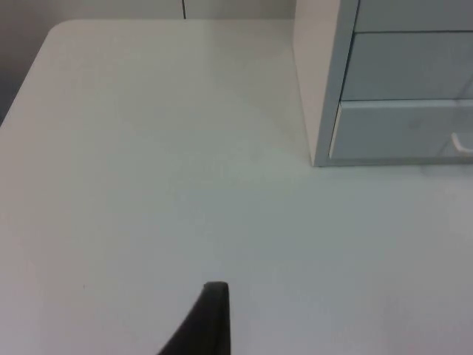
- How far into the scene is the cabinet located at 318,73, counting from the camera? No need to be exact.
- I'd estimate 48 centimeters.
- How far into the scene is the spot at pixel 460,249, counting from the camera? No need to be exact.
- I'd estimate 46 centimeters.
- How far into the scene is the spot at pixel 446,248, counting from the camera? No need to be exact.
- I'd estimate 46 centimeters.
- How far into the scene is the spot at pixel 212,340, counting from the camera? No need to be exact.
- I'd estimate 9 centimeters.
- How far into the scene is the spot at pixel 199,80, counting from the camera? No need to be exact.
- I'd estimate 64 centimeters.
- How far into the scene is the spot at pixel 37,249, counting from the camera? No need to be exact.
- I'd estimate 46 centimeters.
